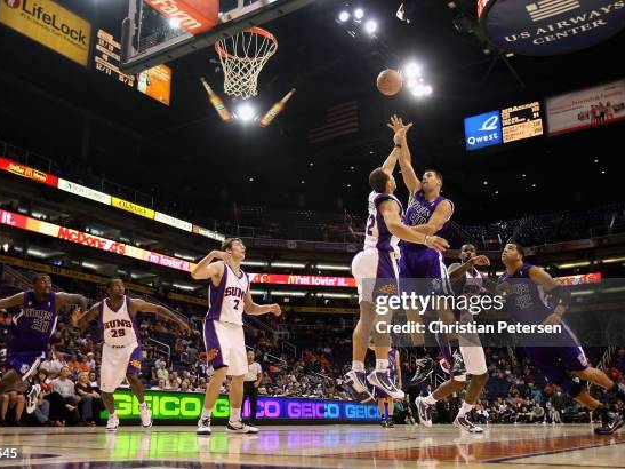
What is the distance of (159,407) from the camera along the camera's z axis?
10664 mm

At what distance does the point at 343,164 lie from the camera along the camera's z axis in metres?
32.0

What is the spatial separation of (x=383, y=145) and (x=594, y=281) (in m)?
13.2

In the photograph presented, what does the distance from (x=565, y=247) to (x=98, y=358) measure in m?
24.4

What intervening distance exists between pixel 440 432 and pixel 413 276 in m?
2.44

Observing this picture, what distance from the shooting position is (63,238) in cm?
2541

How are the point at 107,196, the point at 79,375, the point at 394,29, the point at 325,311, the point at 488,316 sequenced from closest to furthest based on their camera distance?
the point at 79,375 < the point at 488,316 < the point at 394,29 < the point at 107,196 < the point at 325,311

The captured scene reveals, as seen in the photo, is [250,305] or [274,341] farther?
[274,341]

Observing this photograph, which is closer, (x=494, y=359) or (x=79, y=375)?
(x=79, y=375)

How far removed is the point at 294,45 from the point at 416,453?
81.4 feet

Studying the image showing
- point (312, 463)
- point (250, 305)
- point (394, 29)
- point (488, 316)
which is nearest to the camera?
point (312, 463)

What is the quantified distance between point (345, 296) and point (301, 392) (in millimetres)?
17657

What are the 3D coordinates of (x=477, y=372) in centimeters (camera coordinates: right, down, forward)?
(172, 144, 608)

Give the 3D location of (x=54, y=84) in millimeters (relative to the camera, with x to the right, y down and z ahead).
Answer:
(-12360, -7192, 27381)

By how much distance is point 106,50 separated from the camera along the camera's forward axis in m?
26.9

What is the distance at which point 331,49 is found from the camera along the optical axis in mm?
26027

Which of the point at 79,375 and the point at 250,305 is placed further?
the point at 79,375

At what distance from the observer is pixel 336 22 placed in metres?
20.8

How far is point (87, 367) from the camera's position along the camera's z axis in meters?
12.5

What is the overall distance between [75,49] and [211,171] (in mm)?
11008

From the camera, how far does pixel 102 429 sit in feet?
26.5

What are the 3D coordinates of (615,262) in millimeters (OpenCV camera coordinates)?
(16172, 1496, 31253)

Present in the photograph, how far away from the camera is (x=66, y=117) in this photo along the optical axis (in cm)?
2890
